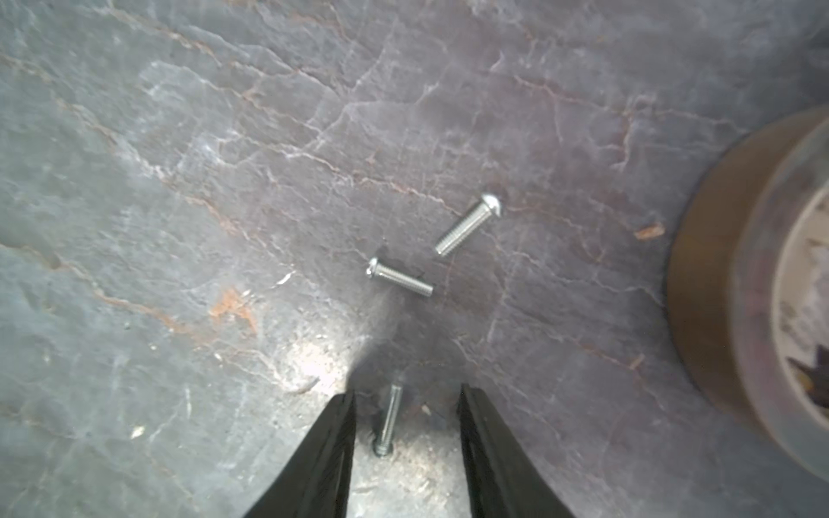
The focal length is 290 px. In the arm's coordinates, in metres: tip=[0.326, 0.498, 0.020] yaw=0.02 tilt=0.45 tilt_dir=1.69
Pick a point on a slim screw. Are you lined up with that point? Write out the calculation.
Slim screw: pixel (384, 446)
Spot straight below the gripper: (410, 409)
Gap right in the image ≈ -0.009 m
Gap up in the image ≈ -0.013 m
Image right, in the arm's axes = (cos(yaw), sin(yaw)) = (cos(0.02), sin(0.02)) = (1.000, 0.020)
Image up, in the arm's axes = (-sin(yaw), cos(yaw)) = (-0.020, 1.000)
Move = gap right * image right + gap up * image up = -0.009 * (1.000, 0.020) + (-0.013) * (-0.020, 1.000) = (-0.009, -0.013) m
Goal = tip + move = (0.326, 0.498) + (-0.009, -0.013) = (0.317, 0.485) m
Length of the move = sqrt((-0.009)^2 + (-0.013)^2) = 0.016 m
Lined up (within 0.02 m)? 0.016 < 0.02, so yes
